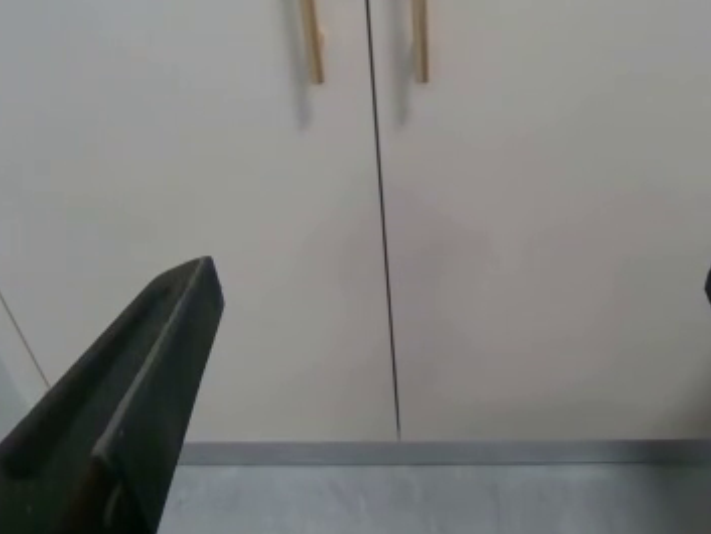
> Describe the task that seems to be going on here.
The gripper is facing a closed cabinet, perhaps to open it.
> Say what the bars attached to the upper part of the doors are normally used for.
Pulling the doors open
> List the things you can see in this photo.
There are two pale cabinet doors with two bar handles, a grey surface below them, and a dark gripper finger.
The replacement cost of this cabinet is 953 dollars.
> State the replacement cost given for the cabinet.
The replacement cost of the cabinet is 953 dollars.
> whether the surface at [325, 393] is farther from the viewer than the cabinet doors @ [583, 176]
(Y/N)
Y
